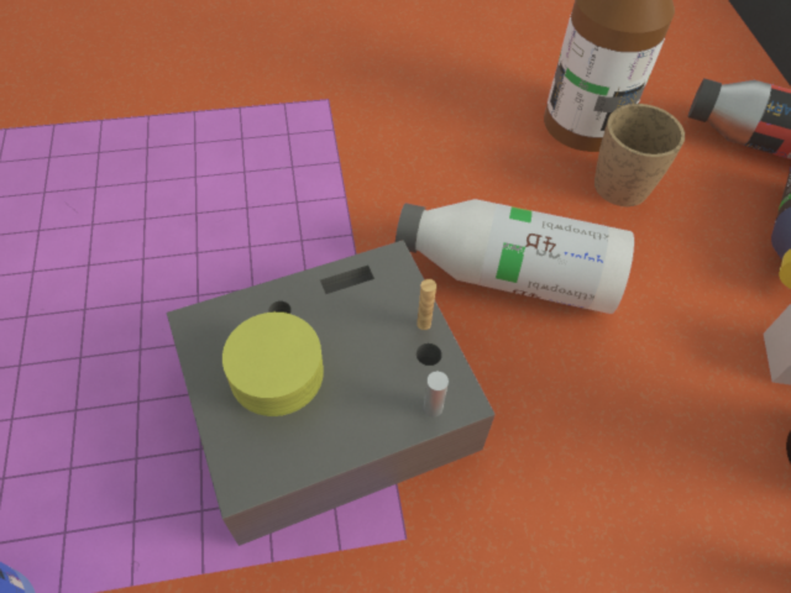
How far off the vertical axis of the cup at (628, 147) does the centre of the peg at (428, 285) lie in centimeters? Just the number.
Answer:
21.3
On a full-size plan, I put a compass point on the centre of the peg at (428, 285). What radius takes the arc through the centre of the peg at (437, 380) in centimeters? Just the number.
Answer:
5.0
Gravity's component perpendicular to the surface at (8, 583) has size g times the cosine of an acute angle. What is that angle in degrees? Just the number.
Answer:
90
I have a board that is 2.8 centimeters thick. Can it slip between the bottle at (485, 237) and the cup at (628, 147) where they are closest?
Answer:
yep
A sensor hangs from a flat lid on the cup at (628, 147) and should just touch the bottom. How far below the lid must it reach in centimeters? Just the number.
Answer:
5.2
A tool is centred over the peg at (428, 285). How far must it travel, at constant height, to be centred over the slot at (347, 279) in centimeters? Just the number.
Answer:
5.1
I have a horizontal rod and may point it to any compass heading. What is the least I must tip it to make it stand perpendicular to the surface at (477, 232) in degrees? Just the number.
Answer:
63
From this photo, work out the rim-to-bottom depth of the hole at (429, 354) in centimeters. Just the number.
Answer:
1.6
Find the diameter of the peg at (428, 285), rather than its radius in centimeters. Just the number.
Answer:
0.8
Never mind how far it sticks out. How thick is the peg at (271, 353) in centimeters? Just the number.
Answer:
4.8
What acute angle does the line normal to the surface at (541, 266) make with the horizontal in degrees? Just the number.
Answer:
38
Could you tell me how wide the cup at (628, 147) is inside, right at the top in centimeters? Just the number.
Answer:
4.6
